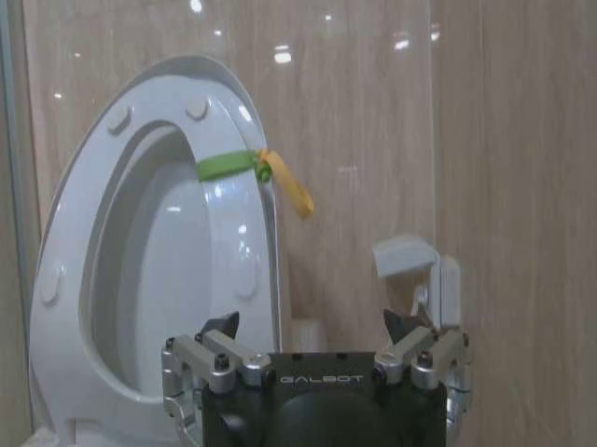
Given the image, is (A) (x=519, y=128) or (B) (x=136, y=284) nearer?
(A) (x=519, y=128)

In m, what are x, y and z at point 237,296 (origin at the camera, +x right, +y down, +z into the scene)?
(-0.079, 0.067, 0.380)

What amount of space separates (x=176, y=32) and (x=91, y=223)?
20.13 inches

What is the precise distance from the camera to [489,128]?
1.435ft

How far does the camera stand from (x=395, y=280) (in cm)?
73.3

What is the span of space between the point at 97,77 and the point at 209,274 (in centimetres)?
64.1

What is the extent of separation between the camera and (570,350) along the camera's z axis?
0.951 ft

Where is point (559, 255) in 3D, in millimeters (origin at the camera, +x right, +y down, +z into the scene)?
(262, 23, 301)

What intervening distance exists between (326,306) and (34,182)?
0.855m

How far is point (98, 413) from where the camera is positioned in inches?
17.04

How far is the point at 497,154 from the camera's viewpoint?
1.366 feet

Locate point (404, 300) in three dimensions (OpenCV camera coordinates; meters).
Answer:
(0.253, 0.136, 0.731)

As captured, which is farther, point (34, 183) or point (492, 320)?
point (34, 183)

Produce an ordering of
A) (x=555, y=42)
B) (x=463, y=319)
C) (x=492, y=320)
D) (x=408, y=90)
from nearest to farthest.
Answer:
(x=555, y=42)
(x=492, y=320)
(x=463, y=319)
(x=408, y=90)

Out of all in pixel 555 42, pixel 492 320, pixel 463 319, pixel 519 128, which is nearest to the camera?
pixel 555 42

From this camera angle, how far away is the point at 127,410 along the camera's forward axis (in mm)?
420

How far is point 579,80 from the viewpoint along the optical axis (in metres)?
0.267

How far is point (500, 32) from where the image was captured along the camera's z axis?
394 millimetres

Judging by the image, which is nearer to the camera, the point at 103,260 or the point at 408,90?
the point at 103,260

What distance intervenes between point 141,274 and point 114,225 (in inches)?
2.84

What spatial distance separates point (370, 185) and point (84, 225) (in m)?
0.576

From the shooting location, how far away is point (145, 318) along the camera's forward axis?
0.491 m

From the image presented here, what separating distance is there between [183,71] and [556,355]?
577 millimetres
